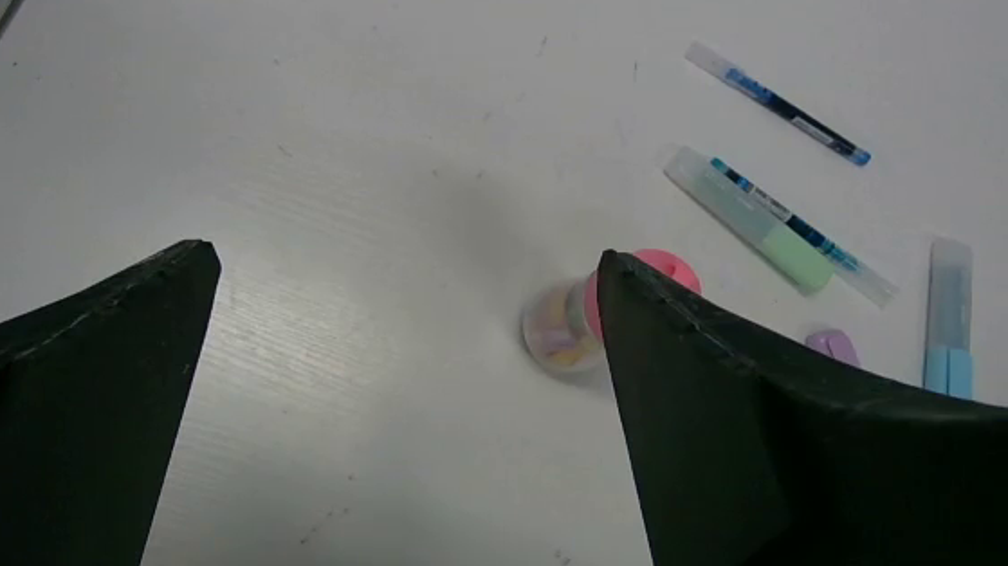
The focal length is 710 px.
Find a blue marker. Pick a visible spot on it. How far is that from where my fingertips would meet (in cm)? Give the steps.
Where the fingertips would meet: at (402, 262), depth ≈ 14.9 cm
Blue marker: at (705, 58), depth ≈ 48.1 cm
Ahead = object depth − fingertip depth = 48.1 − 14.9 = 33.2 cm
Right of the fingertips ≈ 19.3 cm
Down from the fingertips ≈ -10.2 cm
Distance = √(ahead² + right² + down²) = √(33.2² + 19.3² + (-10.2)²) = 39.7 cm
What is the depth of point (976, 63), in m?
0.520
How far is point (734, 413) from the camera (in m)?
0.082
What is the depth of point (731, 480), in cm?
8.3
